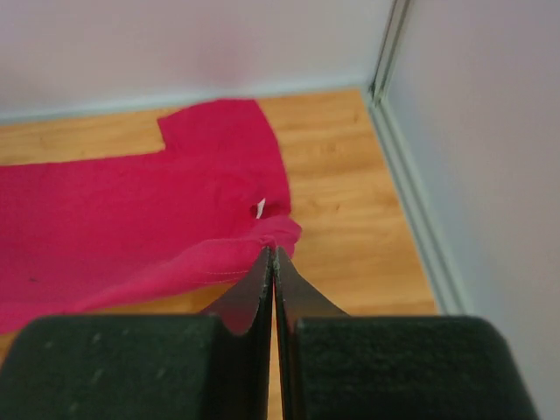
**I want the one farther from the camera, point (189,301) or point (137,116). Answer in a sentence.**
Point (137,116) is the farther one.

**depth from camera for point (422,64)
Report lengths in m. Tell me briefly.**
About 0.557 metres from the camera.

**Compute the depth of point (218,170) in camera coordinates. Report lengths in m. Tell me briefly.**
0.595 metres.

**Depth to point (388,220), please. Report lengths in m. Tell me briefly.**
0.541 metres.

**How far is point (152,267) from point (182,66), in m? Tell me briefly.**
Close to 0.389 metres.

**How much farther off is point (182,66) than point (152,267), in m? Answer in a sentence.**
Point (182,66) is farther by 0.156 metres.

**What is the distance between point (388,220) and point (422,64), measured point to point, in m? Tell me briefly.**
Around 0.267 metres.

